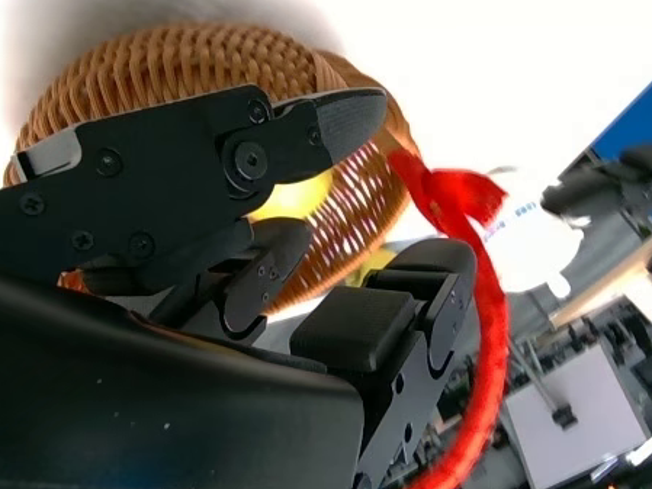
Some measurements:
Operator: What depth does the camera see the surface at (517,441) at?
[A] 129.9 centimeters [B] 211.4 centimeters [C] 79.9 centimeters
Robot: A
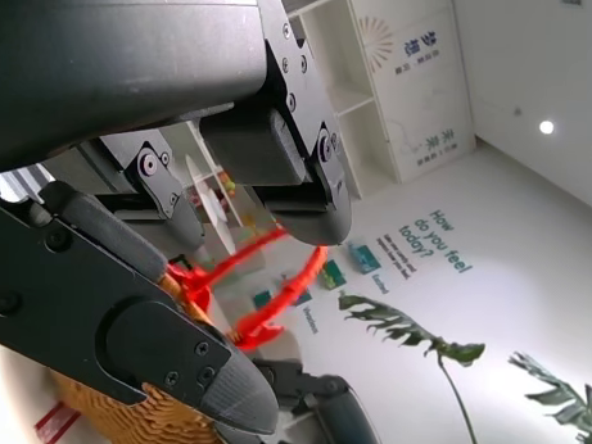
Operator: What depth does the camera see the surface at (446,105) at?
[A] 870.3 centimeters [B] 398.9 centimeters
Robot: B
